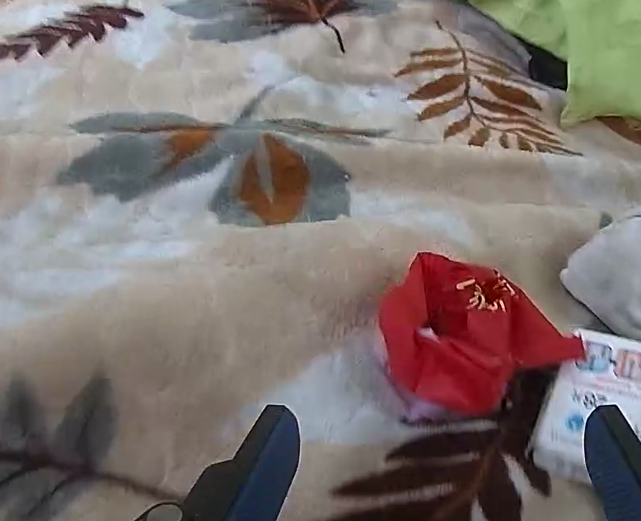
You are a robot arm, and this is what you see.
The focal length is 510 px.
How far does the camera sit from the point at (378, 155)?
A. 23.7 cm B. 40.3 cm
A
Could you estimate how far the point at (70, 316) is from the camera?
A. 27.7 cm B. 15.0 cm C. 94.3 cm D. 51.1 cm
B
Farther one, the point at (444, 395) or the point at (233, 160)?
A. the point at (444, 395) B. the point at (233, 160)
B
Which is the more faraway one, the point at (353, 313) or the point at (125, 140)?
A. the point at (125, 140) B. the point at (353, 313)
A
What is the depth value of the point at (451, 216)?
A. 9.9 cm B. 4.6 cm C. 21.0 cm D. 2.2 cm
C
